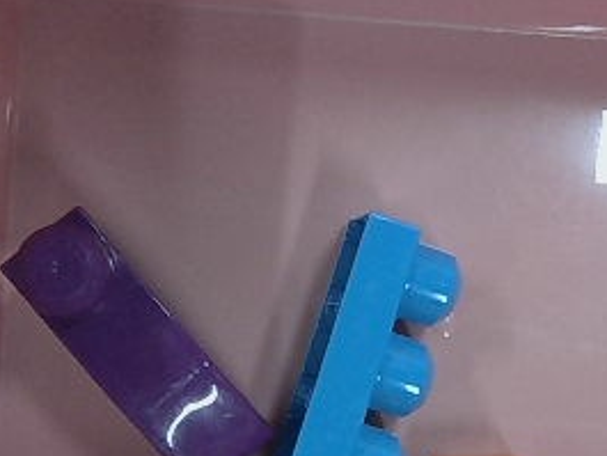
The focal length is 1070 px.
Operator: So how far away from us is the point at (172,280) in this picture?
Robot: ~37.5 centimeters.
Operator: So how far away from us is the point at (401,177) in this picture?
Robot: ~38.5 centimeters.
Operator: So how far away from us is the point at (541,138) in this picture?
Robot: ~39.1 centimeters.
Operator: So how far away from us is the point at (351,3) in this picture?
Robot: ~38.1 centimeters.
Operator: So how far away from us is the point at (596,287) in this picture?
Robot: ~38.4 centimeters.
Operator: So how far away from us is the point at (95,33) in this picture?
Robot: ~38.4 centimeters.
